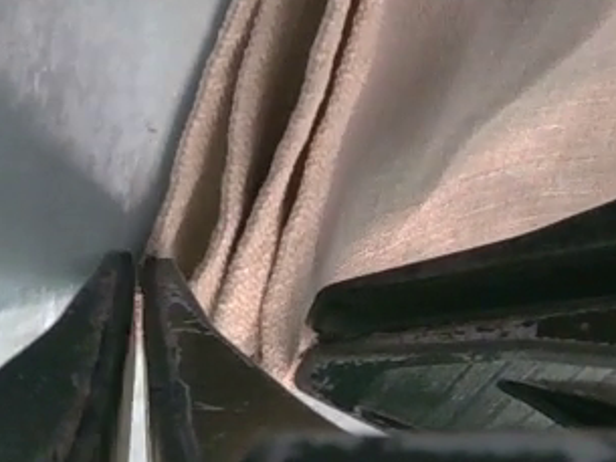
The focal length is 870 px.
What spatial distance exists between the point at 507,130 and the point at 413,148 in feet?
0.105

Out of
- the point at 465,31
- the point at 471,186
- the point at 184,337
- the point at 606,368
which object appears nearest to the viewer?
the point at 184,337

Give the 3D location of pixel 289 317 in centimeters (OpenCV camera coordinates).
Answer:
(-0.4, 1.7, 17.6)

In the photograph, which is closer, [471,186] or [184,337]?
[184,337]

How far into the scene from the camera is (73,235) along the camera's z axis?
0.135 m

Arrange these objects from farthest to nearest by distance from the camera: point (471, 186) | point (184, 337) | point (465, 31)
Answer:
point (471, 186) > point (465, 31) > point (184, 337)

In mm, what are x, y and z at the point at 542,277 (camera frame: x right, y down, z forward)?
(38, 7, 158)

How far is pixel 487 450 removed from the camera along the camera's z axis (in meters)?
0.037

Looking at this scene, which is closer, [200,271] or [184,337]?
[184,337]

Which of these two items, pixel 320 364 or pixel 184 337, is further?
pixel 320 364

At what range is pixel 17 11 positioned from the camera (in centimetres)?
10.1

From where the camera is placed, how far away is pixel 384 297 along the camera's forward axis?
16.7 centimetres

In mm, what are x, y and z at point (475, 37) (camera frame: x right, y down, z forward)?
(31, -37, 173)

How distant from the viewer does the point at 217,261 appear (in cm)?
15.3

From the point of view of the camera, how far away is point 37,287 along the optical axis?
0.137 m

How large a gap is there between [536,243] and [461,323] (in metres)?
0.019

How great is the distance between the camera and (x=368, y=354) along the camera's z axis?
156 millimetres

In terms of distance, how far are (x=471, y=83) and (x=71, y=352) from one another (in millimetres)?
112

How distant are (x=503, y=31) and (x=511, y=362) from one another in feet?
0.221

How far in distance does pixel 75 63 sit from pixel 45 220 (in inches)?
1.09

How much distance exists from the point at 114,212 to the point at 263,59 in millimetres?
34

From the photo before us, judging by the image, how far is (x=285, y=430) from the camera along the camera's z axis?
8.0cm

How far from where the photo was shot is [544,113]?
0.209 meters
